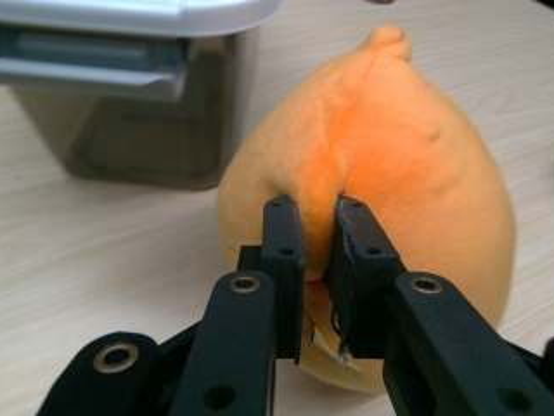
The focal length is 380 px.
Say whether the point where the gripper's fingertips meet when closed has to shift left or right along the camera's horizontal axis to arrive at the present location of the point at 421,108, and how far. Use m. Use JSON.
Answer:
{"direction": "right", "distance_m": 0.034}

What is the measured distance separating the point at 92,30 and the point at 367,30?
0.391m

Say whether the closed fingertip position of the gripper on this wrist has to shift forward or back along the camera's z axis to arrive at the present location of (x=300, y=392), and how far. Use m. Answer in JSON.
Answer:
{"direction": "forward", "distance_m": 0.072}

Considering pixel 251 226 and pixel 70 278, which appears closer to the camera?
pixel 251 226

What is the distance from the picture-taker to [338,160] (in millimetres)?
105

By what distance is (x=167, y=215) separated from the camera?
24.9 centimetres

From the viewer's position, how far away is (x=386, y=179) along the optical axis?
110 millimetres

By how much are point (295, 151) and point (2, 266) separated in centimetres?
20.4

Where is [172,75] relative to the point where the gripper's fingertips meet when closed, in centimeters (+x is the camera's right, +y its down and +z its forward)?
(-5.5, -6.2, 4.5)

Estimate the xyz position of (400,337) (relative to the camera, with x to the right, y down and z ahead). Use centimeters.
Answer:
(2.4, 2.5, 7.2)

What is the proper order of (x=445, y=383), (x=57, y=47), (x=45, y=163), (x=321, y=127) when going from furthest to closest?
(x=45, y=163) > (x=57, y=47) > (x=321, y=127) > (x=445, y=383)

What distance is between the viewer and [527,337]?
0.688 feet

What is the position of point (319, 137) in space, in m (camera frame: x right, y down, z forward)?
(0.012, -0.020, 0.105)

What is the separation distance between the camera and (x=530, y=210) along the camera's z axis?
27.7 centimetres

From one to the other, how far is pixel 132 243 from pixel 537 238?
27.4cm

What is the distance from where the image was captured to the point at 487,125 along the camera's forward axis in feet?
1.132

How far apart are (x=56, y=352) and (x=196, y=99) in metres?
0.148

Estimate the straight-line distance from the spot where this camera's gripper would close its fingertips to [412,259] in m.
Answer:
0.033

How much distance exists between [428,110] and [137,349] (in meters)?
0.104

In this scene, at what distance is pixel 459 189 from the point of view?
118 millimetres

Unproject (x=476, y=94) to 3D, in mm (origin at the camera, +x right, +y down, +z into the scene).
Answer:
(205, -116, 381)

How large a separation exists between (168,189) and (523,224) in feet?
0.835

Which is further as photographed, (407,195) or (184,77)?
(184,77)

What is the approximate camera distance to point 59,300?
0.673 ft

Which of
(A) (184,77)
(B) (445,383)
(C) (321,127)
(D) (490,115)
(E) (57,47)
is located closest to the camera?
(B) (445,383)

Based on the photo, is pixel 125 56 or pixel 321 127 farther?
pixel 125 56

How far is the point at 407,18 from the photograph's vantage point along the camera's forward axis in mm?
497
